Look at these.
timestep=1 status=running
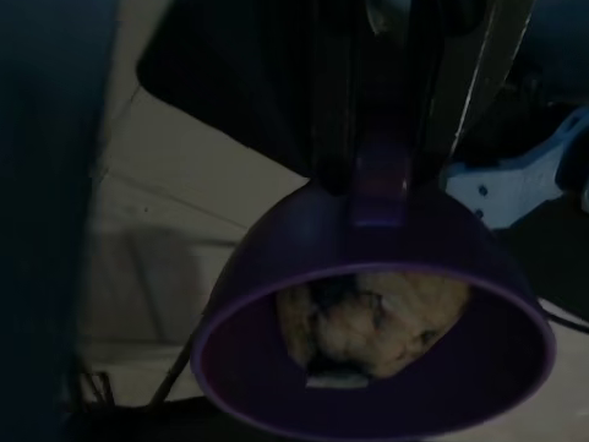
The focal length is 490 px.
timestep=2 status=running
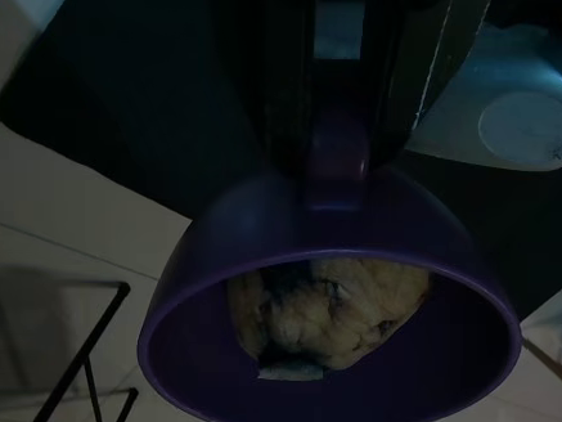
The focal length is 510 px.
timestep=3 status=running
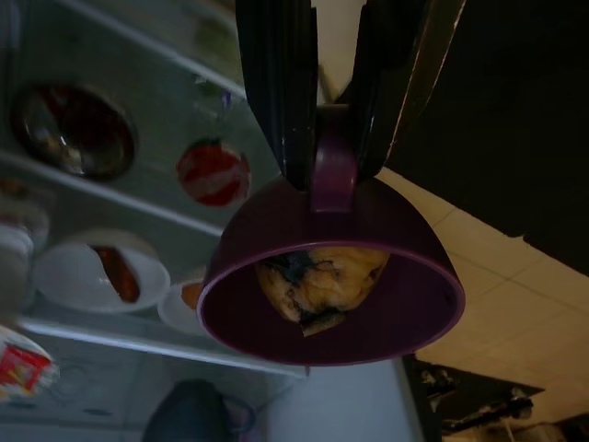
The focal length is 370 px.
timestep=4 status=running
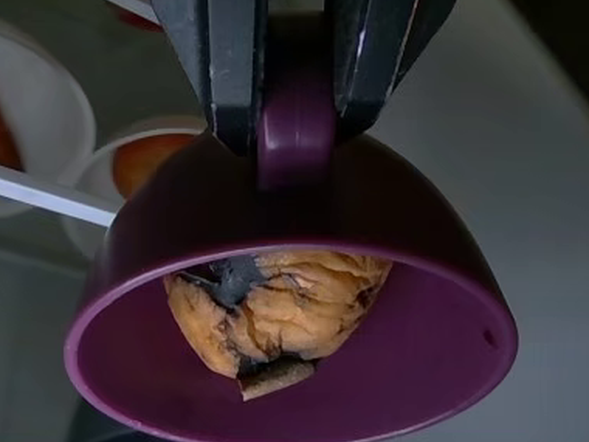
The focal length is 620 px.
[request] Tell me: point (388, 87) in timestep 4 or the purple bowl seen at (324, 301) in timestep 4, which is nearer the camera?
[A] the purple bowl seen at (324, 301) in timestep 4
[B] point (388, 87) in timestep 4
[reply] [B]
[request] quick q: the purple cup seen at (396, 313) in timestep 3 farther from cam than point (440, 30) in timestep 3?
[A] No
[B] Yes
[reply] [B]
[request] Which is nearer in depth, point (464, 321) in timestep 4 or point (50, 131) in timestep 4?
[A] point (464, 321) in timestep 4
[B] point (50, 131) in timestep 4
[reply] [A]
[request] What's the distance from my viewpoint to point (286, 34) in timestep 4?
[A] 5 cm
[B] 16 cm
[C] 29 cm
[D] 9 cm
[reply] [D]
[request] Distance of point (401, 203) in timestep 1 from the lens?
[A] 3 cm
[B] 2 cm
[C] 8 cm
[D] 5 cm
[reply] [C]
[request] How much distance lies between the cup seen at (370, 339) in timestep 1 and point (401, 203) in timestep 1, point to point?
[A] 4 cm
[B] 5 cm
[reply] [B]
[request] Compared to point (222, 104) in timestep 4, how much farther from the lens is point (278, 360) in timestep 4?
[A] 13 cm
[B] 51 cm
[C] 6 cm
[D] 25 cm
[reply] [C]
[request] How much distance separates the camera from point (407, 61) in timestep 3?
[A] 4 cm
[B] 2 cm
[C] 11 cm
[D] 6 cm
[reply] [D]
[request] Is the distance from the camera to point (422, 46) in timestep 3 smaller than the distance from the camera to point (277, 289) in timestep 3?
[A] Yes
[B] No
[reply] [A]
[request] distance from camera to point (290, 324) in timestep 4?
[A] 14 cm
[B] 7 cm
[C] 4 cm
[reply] [A]
